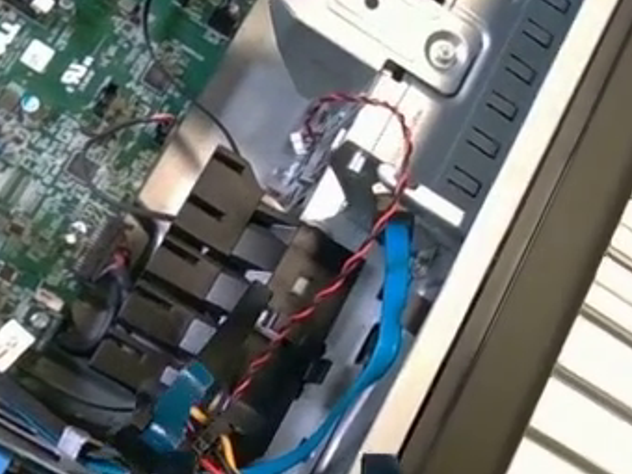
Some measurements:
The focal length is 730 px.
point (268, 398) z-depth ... 26.9 cm
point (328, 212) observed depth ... 29.2 cm
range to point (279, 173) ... 38.2 cm
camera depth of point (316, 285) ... 28.5 cm
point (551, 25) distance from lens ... 33.4 cm
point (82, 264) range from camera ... 33.6 cm
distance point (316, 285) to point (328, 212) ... 2.9 cm
